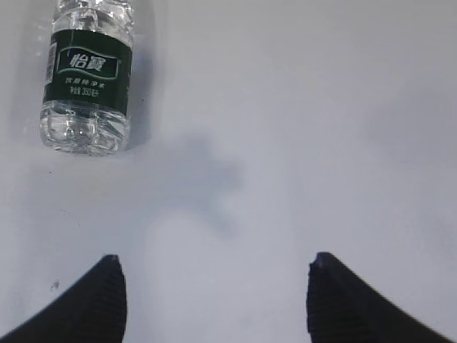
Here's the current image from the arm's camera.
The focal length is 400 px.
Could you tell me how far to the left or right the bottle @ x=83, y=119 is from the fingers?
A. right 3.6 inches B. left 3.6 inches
B
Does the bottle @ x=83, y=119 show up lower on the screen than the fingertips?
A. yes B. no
B
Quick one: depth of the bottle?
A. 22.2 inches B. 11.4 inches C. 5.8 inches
B
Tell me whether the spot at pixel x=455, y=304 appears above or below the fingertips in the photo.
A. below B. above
A
